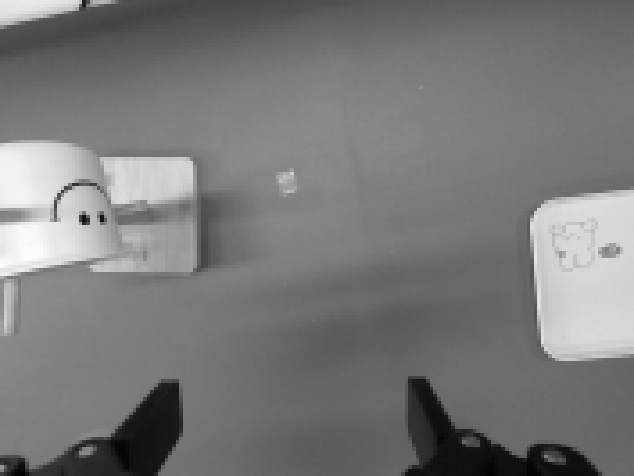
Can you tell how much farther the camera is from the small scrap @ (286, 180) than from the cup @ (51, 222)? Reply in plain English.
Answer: 26.7 centimeters behind.
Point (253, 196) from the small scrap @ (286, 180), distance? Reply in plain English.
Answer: approx 5.2 centimeters
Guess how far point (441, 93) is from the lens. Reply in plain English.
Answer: It's roughly 50.0 centimeters from the lens.
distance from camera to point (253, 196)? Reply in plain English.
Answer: Looks like 53.0 centimeters.
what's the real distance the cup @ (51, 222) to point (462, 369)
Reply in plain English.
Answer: It comes to 50.8 centimeters.
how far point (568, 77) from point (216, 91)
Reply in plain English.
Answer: It comes to 46.0 centimeters.
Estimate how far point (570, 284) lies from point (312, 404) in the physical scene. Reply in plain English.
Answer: About 39.2 centimeters.
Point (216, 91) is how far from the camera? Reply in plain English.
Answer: 52.0 centimeters from the camera.
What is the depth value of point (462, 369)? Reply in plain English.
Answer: Somewhere near 53.4 centimeters.
